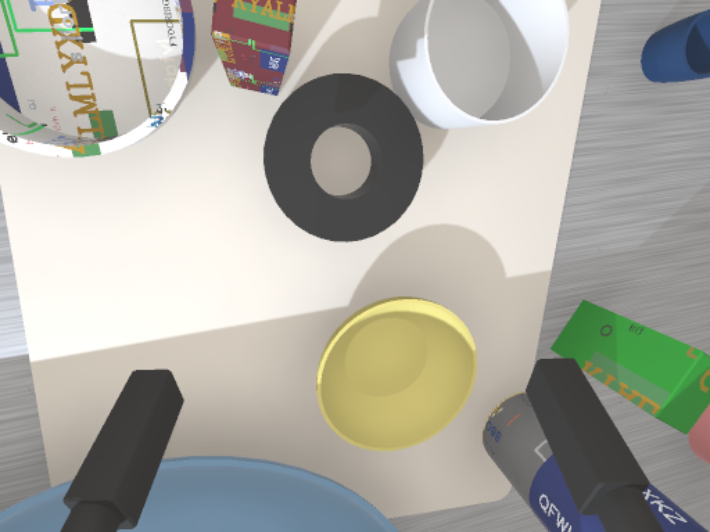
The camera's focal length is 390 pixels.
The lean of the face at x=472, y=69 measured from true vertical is 90°.
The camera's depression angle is 70°.
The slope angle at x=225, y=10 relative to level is 0°.
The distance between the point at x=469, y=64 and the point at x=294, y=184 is 10 cm.
